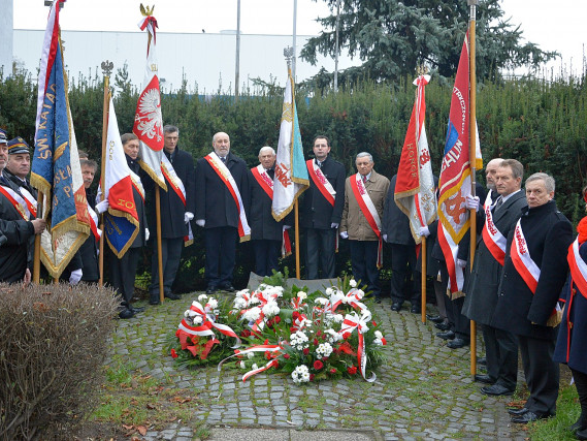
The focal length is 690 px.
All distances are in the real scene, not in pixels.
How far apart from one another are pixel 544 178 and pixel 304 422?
2.68 metres

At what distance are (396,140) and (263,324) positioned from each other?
446 cm

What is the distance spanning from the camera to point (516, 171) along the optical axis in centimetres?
611

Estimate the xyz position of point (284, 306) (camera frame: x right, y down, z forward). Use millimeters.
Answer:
(-98, 902, 7320)

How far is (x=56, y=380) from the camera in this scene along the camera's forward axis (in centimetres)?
400

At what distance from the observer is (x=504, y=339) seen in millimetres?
6343

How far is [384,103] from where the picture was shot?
10.7 meters

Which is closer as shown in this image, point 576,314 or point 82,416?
point 82,416

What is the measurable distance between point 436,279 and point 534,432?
331 centimetres

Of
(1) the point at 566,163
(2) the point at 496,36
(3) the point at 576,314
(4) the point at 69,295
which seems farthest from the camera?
(2) the point at 496,36

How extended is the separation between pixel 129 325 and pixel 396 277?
139 inches

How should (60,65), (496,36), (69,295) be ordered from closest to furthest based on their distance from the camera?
(69,295)
(60,65)
(496,36)

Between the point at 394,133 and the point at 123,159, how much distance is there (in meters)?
4.07

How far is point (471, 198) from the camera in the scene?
6944mm

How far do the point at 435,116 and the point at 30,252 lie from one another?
647 centimetres

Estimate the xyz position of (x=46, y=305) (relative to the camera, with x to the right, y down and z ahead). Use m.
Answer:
(-1.42, 0.49, 3.99)

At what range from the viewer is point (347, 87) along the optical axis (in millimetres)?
11915

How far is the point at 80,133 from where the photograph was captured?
1002cm

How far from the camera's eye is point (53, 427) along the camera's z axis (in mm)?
4123

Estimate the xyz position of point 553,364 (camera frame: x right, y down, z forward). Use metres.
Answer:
(2.11, 1.16, 5.63)

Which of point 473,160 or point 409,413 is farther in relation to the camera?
point 473,160

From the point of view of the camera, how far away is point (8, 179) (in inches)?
243
